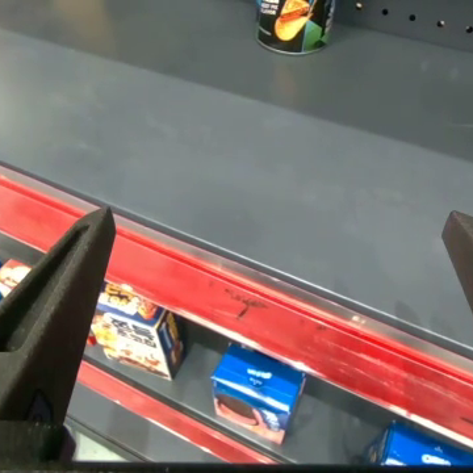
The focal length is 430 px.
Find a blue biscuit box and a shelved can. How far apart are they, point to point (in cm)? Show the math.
Blue biscuit box: pixel (258, 385), depth ~ 45.4 cm
Shelved can: pixel (296, 20), depth ~ 37.1 cm
Difference across the image ~ 34.6 cm
Depth difference = 45.4 - 37.1 = 8.3 cm
Total distance = sqrt(difference across the image**2 + depth difference**2) = sqrt(34.6**2 + 8.3**2) = 35.6 cm
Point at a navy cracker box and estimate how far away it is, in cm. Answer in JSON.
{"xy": [404, 446], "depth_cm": 40.1}
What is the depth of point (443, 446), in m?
0.401
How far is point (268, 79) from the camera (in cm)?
36.9
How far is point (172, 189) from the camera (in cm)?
28.7
